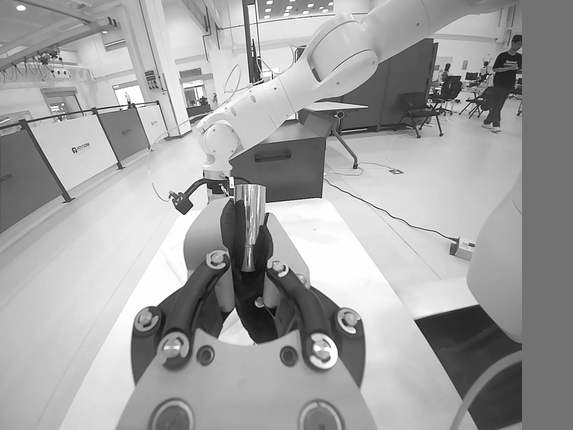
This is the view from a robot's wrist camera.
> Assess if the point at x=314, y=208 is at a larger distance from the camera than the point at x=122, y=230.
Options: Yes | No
No
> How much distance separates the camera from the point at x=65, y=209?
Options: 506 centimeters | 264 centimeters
264 centimeters
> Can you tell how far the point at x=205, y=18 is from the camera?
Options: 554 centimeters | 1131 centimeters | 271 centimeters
554 centimeters
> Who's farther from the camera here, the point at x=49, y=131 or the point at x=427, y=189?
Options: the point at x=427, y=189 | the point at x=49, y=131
the point at x=49, y=131
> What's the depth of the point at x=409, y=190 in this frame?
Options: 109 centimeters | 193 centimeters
193 centimeters
